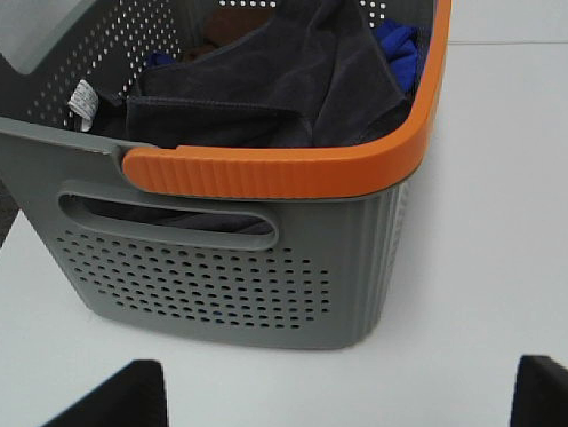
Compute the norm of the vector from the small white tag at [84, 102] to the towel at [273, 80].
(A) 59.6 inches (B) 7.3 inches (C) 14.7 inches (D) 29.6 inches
(B) 7.3 inches
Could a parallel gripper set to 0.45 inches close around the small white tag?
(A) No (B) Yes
(A) No
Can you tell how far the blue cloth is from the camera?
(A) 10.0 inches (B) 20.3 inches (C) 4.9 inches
(B) 20.3 inches
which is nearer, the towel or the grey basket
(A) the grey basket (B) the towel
(A) the grey basket
